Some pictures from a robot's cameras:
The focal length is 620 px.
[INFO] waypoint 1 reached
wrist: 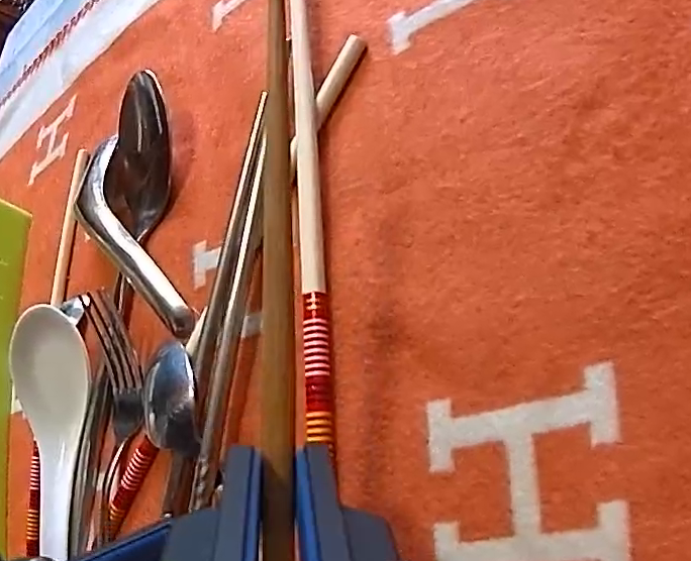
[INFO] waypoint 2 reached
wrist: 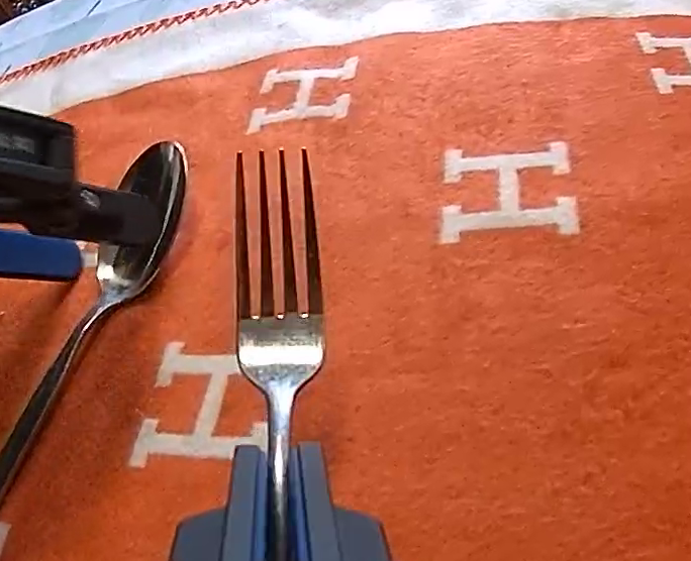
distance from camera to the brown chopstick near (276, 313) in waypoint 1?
Approximately 13.8 cm.
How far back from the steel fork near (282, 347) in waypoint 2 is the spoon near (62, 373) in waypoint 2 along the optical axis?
Approximately 5.5 cm.
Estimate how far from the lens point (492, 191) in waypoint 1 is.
Approximately 14.8 cm.
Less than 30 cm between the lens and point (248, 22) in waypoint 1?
Yes.
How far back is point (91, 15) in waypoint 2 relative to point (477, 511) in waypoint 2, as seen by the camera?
Approximately 28.6 cm.
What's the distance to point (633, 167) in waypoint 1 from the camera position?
Approximately 12.7 cm.
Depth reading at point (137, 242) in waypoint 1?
Approximately 23.5 cm.
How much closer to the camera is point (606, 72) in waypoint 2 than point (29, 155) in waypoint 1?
13.6 cm.
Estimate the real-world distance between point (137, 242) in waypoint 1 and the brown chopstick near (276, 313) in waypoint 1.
Approximately 12.0 cm.
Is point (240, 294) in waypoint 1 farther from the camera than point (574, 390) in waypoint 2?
Yes.
